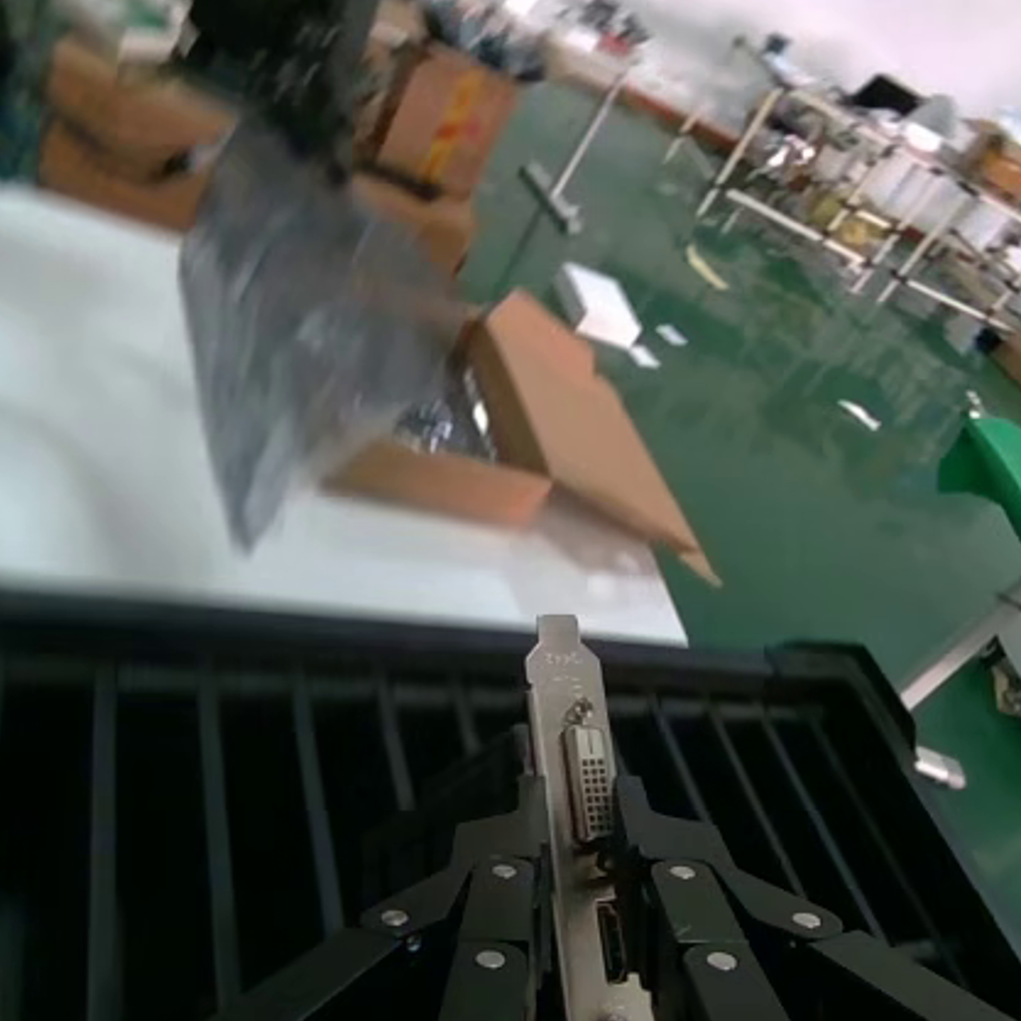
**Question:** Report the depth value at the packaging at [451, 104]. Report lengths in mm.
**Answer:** ~2001 mm

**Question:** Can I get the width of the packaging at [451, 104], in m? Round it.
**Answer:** ~0.25 m

